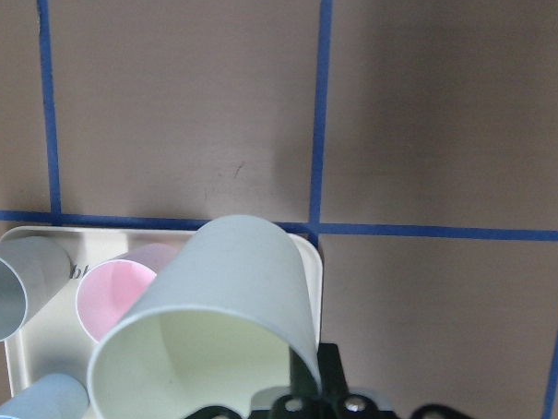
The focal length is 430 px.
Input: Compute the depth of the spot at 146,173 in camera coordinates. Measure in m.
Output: Looks like 0.390 m.
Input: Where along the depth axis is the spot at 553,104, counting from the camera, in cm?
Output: I'd estimate 35.6 cm.
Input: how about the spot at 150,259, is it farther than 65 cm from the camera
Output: no
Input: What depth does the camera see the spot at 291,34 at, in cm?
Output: The depth is 35.8 cm.
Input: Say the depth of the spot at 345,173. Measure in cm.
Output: Depth: 37.9 cm.
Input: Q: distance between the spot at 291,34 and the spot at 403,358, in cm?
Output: Best guess: 31.5 cm.
